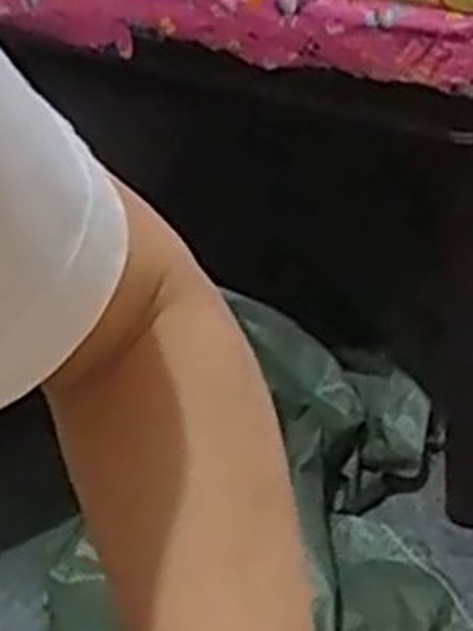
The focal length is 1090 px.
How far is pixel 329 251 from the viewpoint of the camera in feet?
6.981

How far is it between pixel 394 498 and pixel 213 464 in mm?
1433

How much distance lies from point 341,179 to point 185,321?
1716 millimetres

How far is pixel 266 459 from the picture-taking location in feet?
1.115

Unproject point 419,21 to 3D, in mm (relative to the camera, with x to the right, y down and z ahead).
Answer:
(205, -331, 1198)

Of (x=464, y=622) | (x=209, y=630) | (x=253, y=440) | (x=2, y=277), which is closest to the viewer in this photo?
(x=2, y=277)

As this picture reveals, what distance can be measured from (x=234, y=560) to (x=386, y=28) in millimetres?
958

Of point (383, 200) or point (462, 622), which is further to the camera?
point (383, 200)

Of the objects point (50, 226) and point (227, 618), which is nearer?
point (50, 226)

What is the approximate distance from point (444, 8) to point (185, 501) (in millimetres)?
964

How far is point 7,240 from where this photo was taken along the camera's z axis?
26.0 cm

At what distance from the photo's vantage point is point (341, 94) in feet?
4.403

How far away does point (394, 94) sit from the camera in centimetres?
126.1

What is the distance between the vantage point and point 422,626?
1.476 meters

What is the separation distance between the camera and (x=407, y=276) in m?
2.102

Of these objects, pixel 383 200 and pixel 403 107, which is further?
pixel 383 200

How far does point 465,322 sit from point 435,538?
55.3 centimetres

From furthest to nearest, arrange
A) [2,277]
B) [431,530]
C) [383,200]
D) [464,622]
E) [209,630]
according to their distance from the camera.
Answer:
[383,200], [431,530], [464,622], [209,630], [2,277]

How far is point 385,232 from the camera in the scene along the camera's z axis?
2055mm

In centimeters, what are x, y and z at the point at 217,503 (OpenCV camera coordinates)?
(-0.5, 5.5, 32.5)

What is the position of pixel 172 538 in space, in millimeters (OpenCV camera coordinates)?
(-18, 63, 315)

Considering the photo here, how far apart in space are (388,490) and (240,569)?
144.0 cm

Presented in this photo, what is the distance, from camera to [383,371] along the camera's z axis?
68.22 inches
